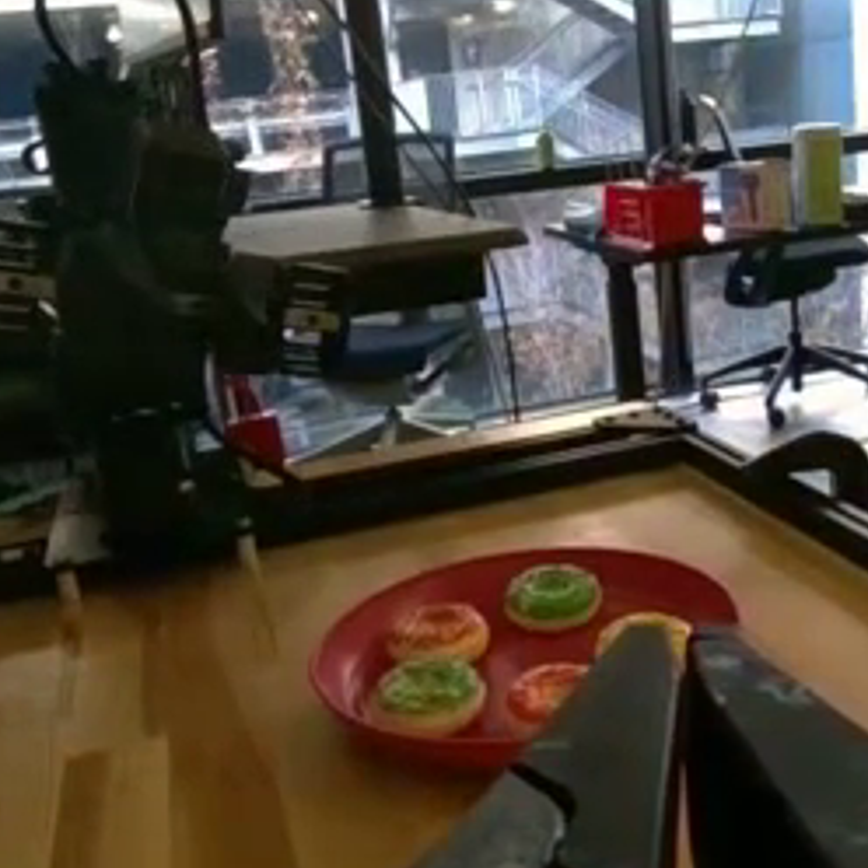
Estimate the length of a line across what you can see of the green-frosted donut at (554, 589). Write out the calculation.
Real span ~ 4.8 cm
Edge pixels: (505, 598), (600, 598)
Apparent span = 600 - 505 = 95 px
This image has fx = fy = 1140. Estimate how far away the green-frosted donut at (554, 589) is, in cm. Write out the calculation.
Distance from the camera = focal length * real span / apparent span = 1140 * 4.8 / 95 = 57.6 cm
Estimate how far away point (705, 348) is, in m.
3.621
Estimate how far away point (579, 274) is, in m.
3.227
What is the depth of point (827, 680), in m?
0.505
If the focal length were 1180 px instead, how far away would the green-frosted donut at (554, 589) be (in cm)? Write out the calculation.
Distance from the camera = focal length * real span / apparent span = 1180 * 4.8 / 95 = 59.6 cm
